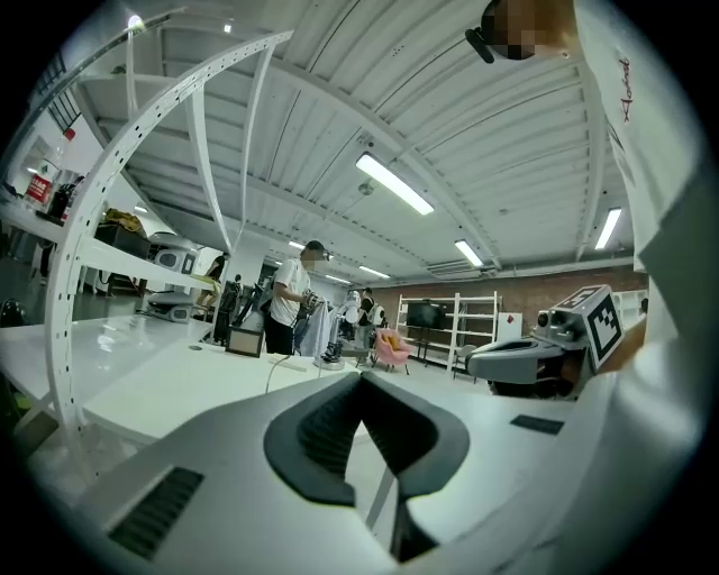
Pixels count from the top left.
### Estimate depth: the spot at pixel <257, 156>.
Around 6.3 feet.

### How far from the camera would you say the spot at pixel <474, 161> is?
Somewhere near 5.0 feet.

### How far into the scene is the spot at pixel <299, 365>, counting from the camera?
The camera is 2.1 feet from the spot at pixel <299, 365>.

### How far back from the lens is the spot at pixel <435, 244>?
Somewhere near 11.7 feet.

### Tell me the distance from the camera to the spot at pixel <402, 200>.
Roughly 8.2 feet.

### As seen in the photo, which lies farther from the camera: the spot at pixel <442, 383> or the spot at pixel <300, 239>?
The more distant is the spot at pixel <300, 239>.

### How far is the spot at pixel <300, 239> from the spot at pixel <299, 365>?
About 14.6 feet apart.

